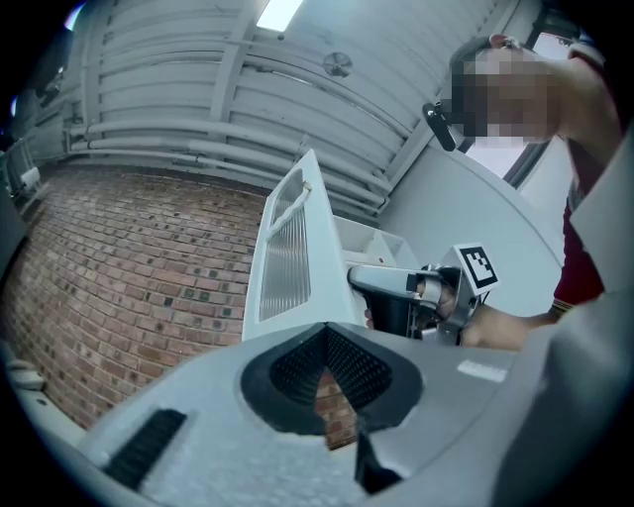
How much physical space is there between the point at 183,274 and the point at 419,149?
7.149 ft

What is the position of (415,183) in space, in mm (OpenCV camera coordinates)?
(1026, -729, 1350)

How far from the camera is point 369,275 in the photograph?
0.550 ft

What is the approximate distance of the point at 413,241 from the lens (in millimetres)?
1323

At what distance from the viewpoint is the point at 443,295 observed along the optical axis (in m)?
0.138

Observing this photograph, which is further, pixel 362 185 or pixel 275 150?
pixel 362 185

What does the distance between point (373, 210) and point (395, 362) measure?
167.2cm

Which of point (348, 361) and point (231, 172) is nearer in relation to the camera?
point (348, 361)

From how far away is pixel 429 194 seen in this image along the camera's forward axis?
1.197 m

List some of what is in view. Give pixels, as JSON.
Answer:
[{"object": "ribbed glass panel", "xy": [287, 248]}]

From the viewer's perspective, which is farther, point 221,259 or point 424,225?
point 424,225

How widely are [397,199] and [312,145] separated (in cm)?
111.3

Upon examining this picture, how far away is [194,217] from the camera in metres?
0.778

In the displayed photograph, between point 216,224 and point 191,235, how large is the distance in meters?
0.167

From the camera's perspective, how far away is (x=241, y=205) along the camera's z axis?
1.013 meters

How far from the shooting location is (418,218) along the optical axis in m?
1.296

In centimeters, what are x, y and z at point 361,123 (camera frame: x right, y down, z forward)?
(41.6, -128.2, 118.4)

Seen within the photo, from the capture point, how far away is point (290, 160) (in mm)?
1118
